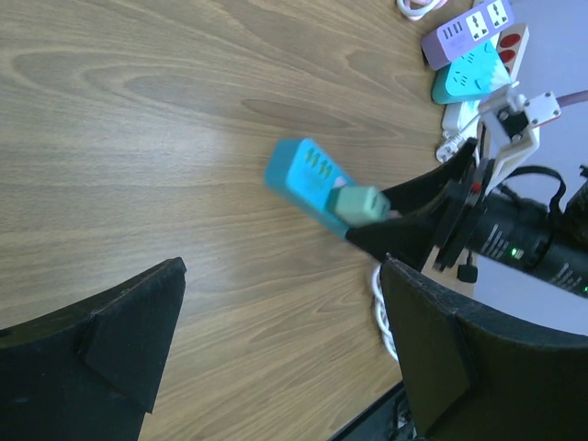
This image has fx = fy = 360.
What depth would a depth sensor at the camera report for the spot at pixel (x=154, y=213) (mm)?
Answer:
255 mm.
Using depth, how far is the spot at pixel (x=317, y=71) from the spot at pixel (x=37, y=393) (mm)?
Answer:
352 mm.
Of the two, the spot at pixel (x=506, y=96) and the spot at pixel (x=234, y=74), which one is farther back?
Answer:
The spot at pixel (x=234, y=74).
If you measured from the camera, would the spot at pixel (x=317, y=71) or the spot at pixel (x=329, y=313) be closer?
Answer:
The spot at pixel (x=317, y=71).
